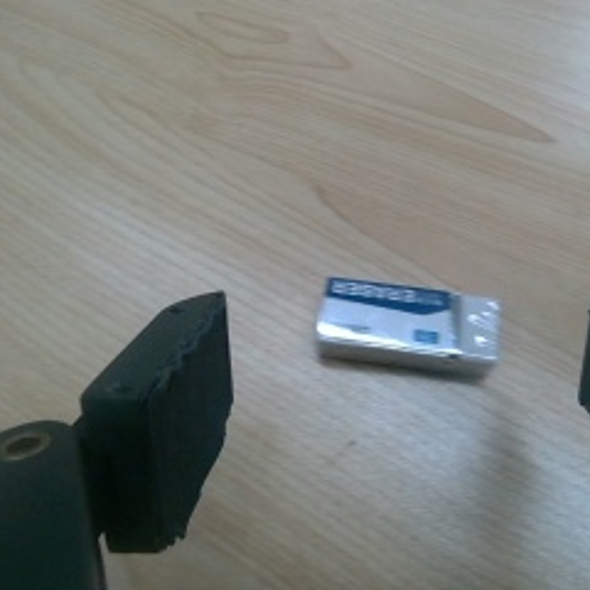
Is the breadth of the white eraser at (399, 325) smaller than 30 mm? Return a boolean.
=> True
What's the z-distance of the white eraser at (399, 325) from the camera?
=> 0.13 m
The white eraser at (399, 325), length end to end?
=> 0.04 m
